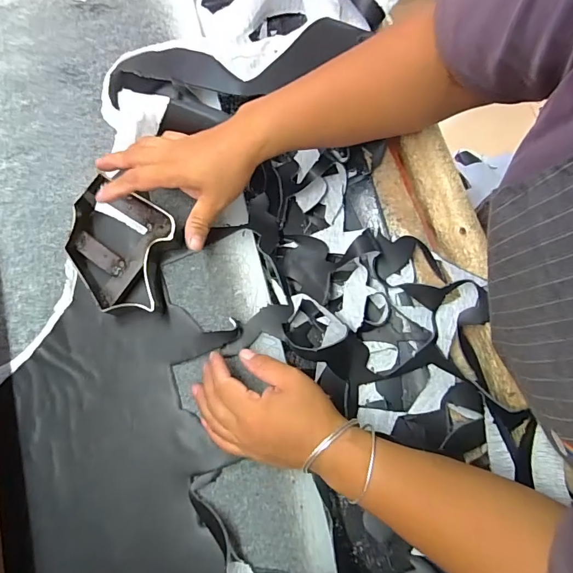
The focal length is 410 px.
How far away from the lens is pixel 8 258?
0.45m

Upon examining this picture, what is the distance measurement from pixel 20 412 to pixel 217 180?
306 mm

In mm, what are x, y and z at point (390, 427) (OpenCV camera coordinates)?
(104, 140, 412)

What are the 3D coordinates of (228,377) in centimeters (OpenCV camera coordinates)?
(-5.1, 8.0, 36.1)

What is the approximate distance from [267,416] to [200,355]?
0.11m

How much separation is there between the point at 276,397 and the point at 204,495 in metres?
0.13

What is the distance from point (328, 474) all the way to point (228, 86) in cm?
43.2

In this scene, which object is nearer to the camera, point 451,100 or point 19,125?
point 451,100

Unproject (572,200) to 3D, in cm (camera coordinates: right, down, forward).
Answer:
(15.4, -4.6, 22.2)

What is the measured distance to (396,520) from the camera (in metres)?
0.32

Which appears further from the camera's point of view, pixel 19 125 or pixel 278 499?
pixel 19 125

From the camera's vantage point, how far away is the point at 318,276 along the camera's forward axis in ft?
1.45

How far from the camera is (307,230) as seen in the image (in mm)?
472

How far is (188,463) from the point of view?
0.39 meters

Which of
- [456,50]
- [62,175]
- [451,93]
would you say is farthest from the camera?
[62,175]

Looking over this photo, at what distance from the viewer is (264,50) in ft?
1.65

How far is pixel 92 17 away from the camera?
1.712 feet

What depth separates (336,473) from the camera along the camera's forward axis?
0.33 m

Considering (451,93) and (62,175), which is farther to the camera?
(62,175)

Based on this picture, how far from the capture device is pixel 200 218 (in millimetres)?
397

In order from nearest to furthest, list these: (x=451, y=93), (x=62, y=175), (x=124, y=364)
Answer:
(x=451, y=93) → (x=124, y=364) → (x=62, y=175)

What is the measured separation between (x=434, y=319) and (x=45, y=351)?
1.315ft

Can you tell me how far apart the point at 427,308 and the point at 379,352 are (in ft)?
0.22
